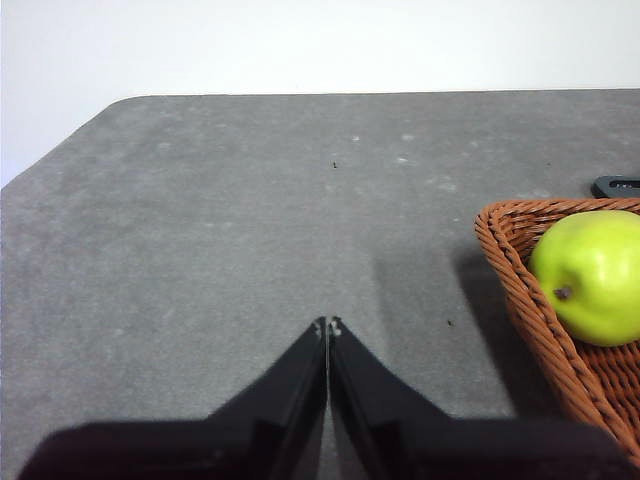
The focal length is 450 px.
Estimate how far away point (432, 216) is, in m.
0.41
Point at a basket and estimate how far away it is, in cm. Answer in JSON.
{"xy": [594, 380], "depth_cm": 18.1}
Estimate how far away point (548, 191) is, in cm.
45.3
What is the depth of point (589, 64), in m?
0.72
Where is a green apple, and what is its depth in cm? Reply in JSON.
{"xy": [585, 259], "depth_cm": 23.1}
